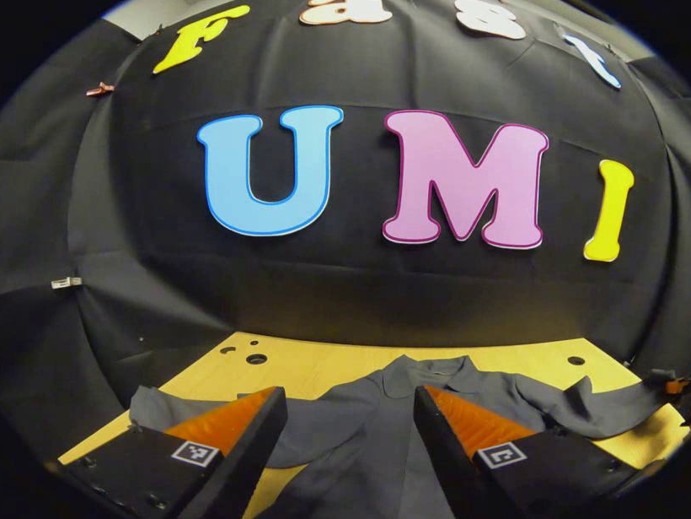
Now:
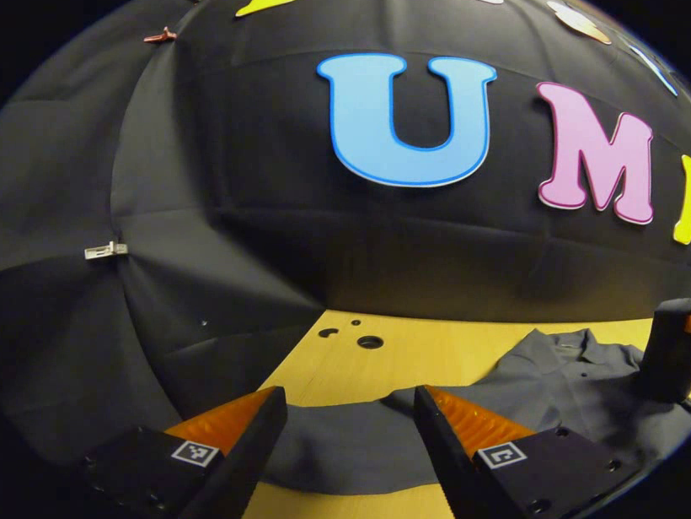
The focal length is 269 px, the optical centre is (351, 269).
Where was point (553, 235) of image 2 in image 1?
[407, 268]
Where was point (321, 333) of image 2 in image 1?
[222, 351]
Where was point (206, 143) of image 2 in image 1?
[132, 199]
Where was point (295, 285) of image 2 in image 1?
[208, 311]
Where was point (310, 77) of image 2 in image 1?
[193, 143]
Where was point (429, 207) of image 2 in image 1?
[285, 250]
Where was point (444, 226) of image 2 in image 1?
[300, 265]
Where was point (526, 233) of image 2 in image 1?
[378, 268]
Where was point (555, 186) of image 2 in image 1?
[401, 223]
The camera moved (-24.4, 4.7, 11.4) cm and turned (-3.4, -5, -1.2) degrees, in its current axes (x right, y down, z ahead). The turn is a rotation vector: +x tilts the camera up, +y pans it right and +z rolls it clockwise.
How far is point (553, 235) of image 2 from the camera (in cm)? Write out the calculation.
In image 1: (407, 268)
Lens distortion: too large to triangulate
Estimated depth: about 44.4 cm
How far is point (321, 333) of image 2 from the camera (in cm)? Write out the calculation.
In image 1: (222, 351)
Lens distortion: too large to triangulate
Estimated depth: about 58.2 cm
